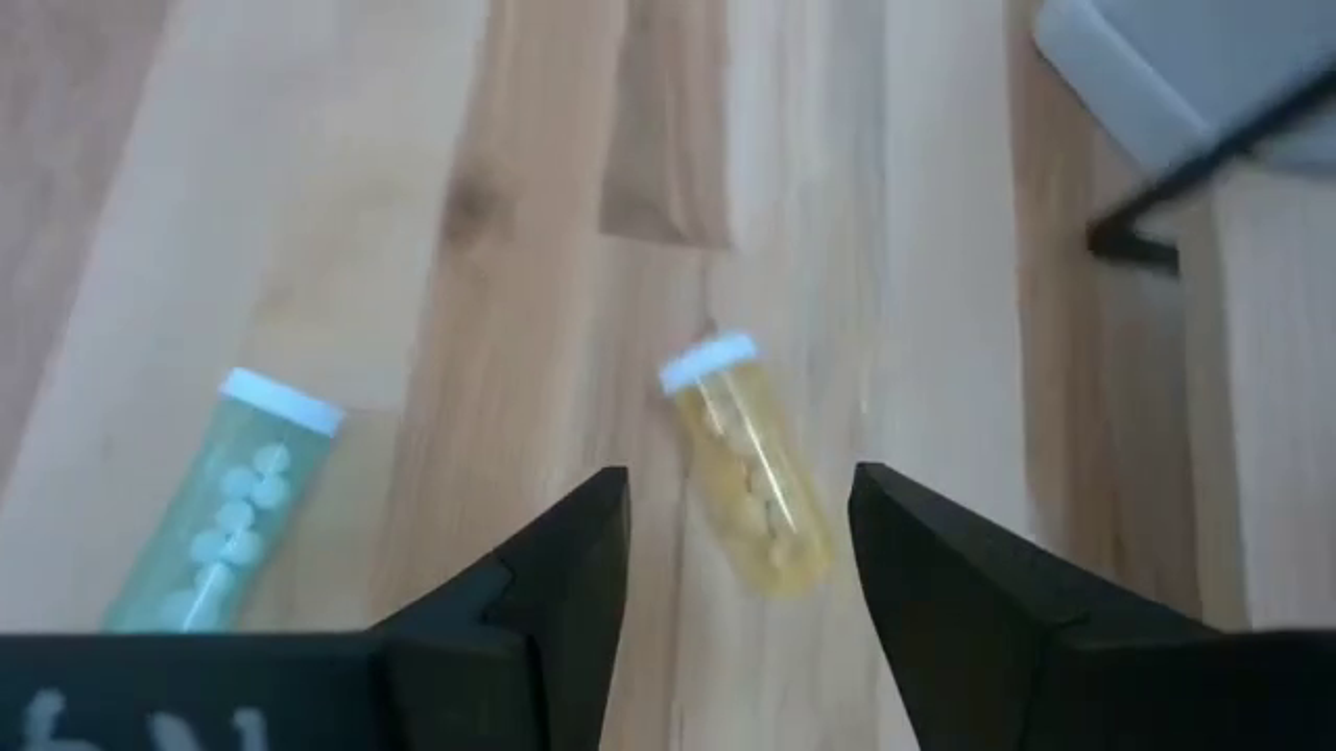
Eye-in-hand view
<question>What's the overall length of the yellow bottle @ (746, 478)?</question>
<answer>About 7.2 centimeters</answer>
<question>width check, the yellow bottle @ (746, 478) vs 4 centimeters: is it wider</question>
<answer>No</answer>
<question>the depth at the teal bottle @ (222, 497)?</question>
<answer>About 15.5 centimeters</answer>
